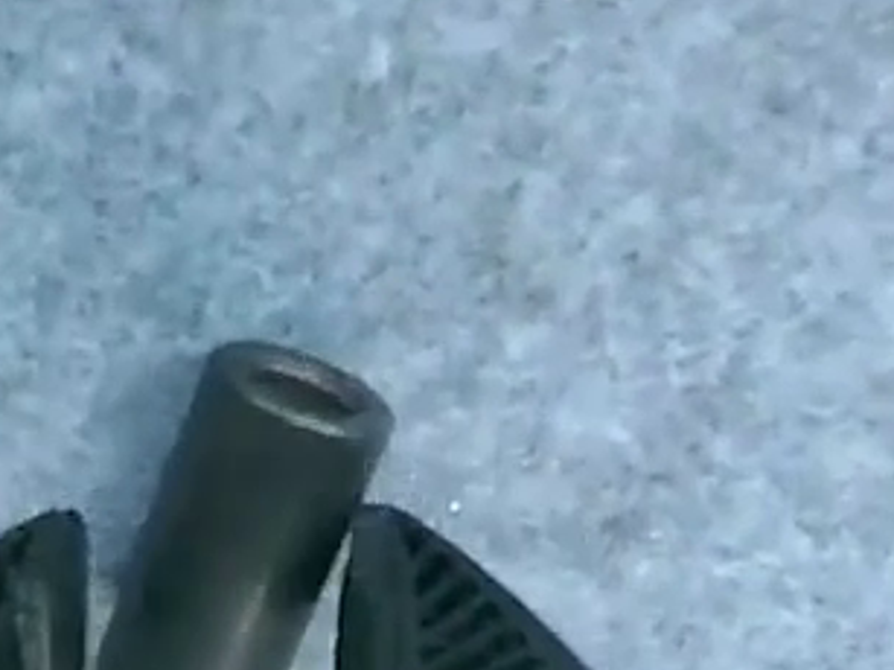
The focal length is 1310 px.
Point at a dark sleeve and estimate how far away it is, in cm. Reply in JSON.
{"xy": [243, 540], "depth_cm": 11.4}
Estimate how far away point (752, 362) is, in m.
0.131
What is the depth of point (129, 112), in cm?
12.3
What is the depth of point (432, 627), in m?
0.106
